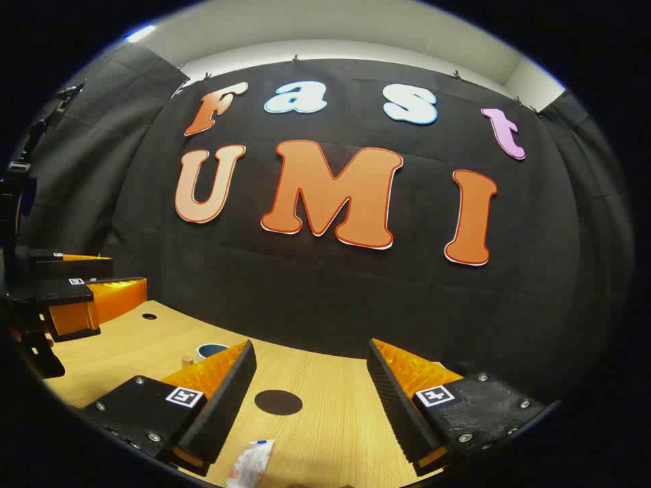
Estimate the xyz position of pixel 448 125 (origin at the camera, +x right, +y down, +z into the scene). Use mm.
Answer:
(401, -430, 507)

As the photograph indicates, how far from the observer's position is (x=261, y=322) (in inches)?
22.95

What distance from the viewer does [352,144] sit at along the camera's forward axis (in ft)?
1.808

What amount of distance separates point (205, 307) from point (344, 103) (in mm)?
893

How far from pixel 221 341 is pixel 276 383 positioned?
0.236 meters

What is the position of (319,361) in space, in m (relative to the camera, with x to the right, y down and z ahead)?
(-0.010, 0.350, 0.494)

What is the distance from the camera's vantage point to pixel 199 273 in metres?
0.618

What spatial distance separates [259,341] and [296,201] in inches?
18.42

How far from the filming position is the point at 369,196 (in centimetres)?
53.5

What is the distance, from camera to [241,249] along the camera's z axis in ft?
1.953

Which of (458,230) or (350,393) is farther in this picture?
(458,230)

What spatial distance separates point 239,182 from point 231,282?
1.143 feet

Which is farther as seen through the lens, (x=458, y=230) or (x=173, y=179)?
(x=173, y=179)

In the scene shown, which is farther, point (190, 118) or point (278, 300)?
point (190, 118)

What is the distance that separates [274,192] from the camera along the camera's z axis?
1.906 ft

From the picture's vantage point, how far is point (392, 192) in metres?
0.526

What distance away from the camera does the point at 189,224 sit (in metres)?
0.630
